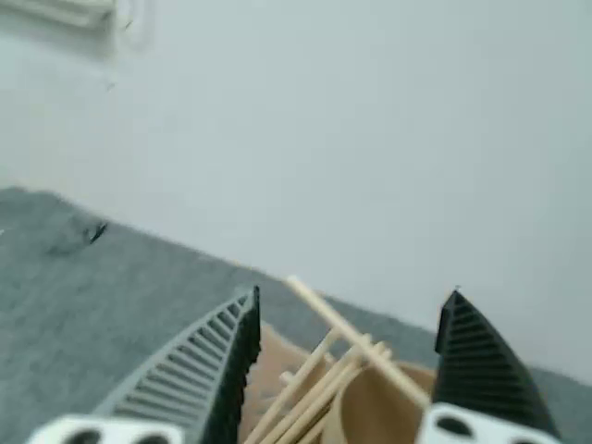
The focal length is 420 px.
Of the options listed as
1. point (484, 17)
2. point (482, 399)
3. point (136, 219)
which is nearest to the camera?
point (482, 399)

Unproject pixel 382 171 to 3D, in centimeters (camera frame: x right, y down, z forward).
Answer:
(11.7, -5.9, 52.2)

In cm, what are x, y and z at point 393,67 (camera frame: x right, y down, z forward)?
(11.6, -16.7, 46.6)

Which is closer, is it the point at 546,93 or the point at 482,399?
the point at 482,399

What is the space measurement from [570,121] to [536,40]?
0.317 feet

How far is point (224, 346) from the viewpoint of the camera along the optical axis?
0.329 ft

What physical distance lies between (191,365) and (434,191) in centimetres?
47.5

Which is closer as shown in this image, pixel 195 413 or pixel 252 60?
pixel 195 413

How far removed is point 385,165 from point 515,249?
194mm

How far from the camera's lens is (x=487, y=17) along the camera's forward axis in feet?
1.40

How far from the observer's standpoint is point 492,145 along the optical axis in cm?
48.5

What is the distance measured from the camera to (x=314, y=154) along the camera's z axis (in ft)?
1.73

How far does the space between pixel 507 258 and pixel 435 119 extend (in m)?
0.20

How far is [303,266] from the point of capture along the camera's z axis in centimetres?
59.8

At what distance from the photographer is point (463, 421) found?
67mm

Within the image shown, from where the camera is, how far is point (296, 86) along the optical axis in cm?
49.5

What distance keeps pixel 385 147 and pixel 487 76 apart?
0.427 ft

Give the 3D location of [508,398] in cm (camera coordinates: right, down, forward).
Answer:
(3.9, 3.2, 7.5)

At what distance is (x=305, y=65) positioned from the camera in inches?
18.95

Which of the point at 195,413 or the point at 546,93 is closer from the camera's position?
the point at 195,413

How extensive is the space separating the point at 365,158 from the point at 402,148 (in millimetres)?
45

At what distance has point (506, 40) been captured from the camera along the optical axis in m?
0.43

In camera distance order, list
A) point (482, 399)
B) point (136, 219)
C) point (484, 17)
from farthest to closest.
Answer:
point (136, 219) > point (484, 17) > point (482, 399)
